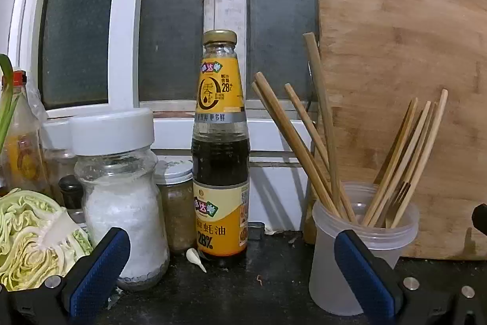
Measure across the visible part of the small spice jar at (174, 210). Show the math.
True span ≈ 10.9 cm
Edge pixels: (172, 159), (177, 253)
Span in the image = √((177 - 172)² + (253 - 159)²) = 94 px
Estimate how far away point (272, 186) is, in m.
0.304
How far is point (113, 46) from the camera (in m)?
0.272
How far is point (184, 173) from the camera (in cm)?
25.0
